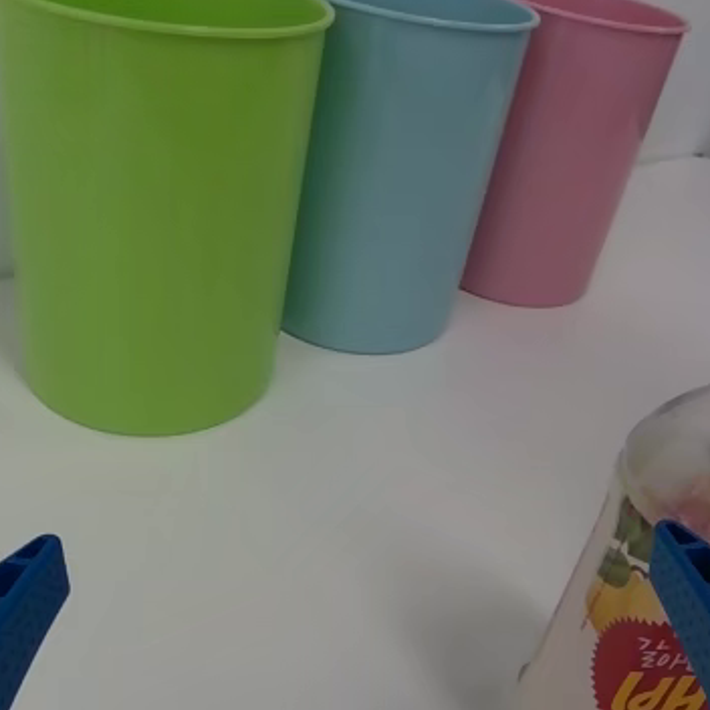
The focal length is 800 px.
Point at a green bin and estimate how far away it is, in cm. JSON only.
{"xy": [156, 158], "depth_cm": 35.3}
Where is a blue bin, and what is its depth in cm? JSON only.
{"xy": [410, 109], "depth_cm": 44.7}
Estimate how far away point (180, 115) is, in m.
0.343
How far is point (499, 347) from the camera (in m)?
0.578
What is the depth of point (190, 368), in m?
0.423
